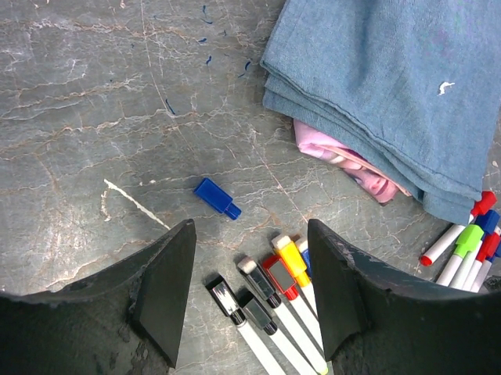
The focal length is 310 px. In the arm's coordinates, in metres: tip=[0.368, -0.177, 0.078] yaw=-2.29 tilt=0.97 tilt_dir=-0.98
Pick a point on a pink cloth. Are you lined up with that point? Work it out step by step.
Pink cloth: at (314, 144)
Where the gripper would land, going straight down: (218, 219)
Error right in the image ≈ 0.063 m
Error up in the image ≈ 0.051 m
Image right, in the arm's axes = (cos(yaw), sin(yaw)) = (cos(-2.29), sin(-2.29)) = (-0.659, -0.752)
Image up, in the arm's axes = (-sin(yaw), cos(yaw)) = (0.752, -0.659)
Move = error right × image right + error up × image up = 0.063 × (-0.659, -0.752) + 0.051 × (0.752, -0.659) = (-0.003, -0.081) m
Goal = tip + move = (0.368, -0.177) + (-0.003, -0.081) = (0.365, -0.258) m
Distance to move = √((-0.003)² + (-0.081)²) = 0.081 m
Lined up (within 0.02 m)? 0.081 ≥ 0.02, so no
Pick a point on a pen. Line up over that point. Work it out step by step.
Pen: at (218, 288)
Where the gripper would land, going straight down: (218, 219)
Error right in the image ≈ -0.004 m
Error up in the image ≈ -0.044 m
Image right, in the arm's axes = (cos(yaw), sin(yaw)) = (cos(-2.29), sin(-2.29)) = (-0.659, -0.752)
Image up, in the arm's axes = (-sin(yaw), cos(yaw)) = (0.752, -0.659)
Move = error right × image right + error up × image up = -0.004 × (-0.659, -0.752) + (-0.044) × (0.752, -0.659) = (-0.030, 0.032) m
Goal = tip + move = (0.368, -0.177) + (-0.030, 0.032) = (0.338, -0.145) m
Distance to move = √((-0.030)² + 0.032²) = 0.044 m
Lined up already (within 0.02 m)? 0.044 ≥ 0.02, so no
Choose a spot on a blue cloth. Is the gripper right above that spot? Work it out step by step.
Blue cloth: at (358, 68)
Where the gripper would land, going straight down: (218, 219)
Error right in the image ≈ 0.087 m
Error up in the image ≈ 0.101 m
Image right, in the arm's axes = (cos(yaw), sin(yaw)) = (cos(-2.29), sin(-2.29)) = (-0.659, -0.752)
Image up, in the arm's axes = (-sin(yaw), cos(yaw)) = (0.752, -0.659)
Move = error right × image right + error up × image up = 0.087 × (-0.659, -0.752) + 0.101 × (0.752, -0.659) = (0.019, -0.132) m
Goal = tip + move = (0.368, -0.177) + (0.019, -0.132) = (0.387, -0.309) m
Distance to move = √(0.019² + (-0.132)²) = 0.133 m
Lined up (within 0.02 m)? 0.133 ≥ 0.02, so no
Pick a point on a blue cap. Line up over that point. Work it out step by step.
Blue cap: at (207, 191)
Where the gripper would land, going straight down: (218, 219)
Error right in the image ≈ -0.010 m
Error up in the image ≈ 0.019 m
Image right, in the arm's axes = (cos(yaw), sin(yaw)) = (cos(-2.29), sin(-2.29)) = (-0.659, -0.752)
Image up, in the arm's axes = (-sin(yaw), cos(yaw)) = (0.752, -0.659)
Move = error right × image right + error up × image up = -0.010 × (-0.659, -0.752) + 0.019 × (0.752, -0.659) = (0.021, -0.005) m
Goal = tip + move = (0.368, -0.177) + (0.021, -0.005) = (0.389, -0.182) m
Distance to move = √(0.021² + (-0.005)²) = 0.022 m
Lined up already (within 0.02 m)? 0.022 ≥ 0.02, so no
